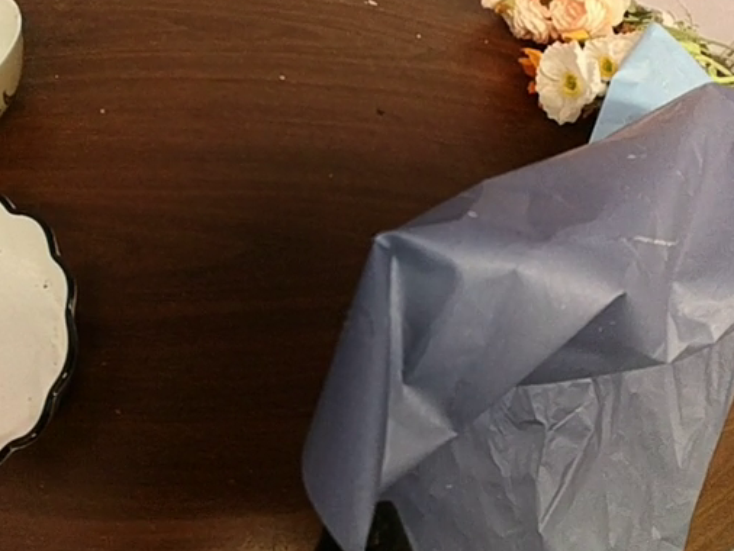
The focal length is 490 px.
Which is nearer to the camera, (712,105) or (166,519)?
(712,105)

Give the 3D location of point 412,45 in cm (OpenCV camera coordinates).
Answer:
(4.0, -19.9, 39.0)

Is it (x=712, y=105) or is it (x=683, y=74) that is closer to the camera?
(x=712, y=105)

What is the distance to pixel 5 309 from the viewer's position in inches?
8.22

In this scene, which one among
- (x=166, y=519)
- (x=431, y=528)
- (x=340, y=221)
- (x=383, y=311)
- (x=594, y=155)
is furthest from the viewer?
(x=340, y=221)

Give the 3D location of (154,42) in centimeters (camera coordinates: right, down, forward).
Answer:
(-15.8, -17.4, 31.3)

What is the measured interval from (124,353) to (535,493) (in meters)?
0.246

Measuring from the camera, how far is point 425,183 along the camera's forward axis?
1.092 feet

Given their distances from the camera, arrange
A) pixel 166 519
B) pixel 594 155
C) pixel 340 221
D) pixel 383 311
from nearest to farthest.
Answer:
pixel 383 311 < pixel 594 155 < pixel 166 519 < pixel 340 221

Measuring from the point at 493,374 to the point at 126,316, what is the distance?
0.205 meters

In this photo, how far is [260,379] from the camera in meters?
0.249

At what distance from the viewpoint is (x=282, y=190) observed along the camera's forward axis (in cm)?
29.6

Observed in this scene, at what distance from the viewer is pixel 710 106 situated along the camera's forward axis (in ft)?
0.542

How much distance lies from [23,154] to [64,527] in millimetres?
222

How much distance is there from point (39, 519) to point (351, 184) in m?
0.270

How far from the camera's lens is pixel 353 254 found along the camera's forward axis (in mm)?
294

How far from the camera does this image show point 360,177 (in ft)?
1.041

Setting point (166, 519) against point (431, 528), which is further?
point (431, 528)

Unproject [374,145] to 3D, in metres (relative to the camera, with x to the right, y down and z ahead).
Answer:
(0.006, -0.090, 0.332)

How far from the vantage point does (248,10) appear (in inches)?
13.86

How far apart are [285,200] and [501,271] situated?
0.214 m

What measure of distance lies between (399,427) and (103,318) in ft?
0.638

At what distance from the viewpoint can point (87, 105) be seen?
0.277 m
